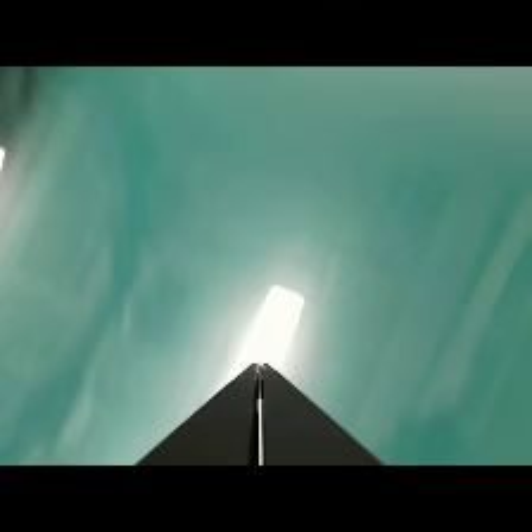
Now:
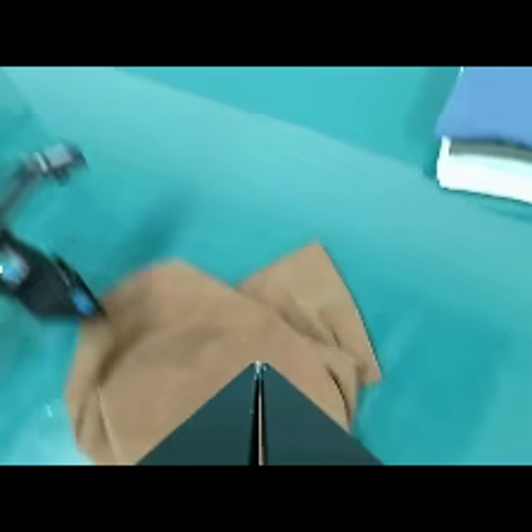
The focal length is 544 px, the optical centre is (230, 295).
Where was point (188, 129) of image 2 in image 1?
out of view
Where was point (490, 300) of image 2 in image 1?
out of view
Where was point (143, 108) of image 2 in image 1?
out of view
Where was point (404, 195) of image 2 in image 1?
out of view
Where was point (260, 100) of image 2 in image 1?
out of view
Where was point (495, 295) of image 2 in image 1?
out of view
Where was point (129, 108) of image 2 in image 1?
out of view
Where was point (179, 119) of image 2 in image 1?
out of view
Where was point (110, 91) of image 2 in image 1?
out of view
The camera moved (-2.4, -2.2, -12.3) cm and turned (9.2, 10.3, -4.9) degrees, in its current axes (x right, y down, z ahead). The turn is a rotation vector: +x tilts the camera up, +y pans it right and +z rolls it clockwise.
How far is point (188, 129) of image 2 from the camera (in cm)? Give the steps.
Same point in image 1: out of view, so can't triangulate
Estimated depth ≈ 70.3 cm
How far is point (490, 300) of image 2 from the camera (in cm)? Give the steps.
Same point in image 1: out of view, so can't triangulate
Estimated depth ≈ 56.7 cm
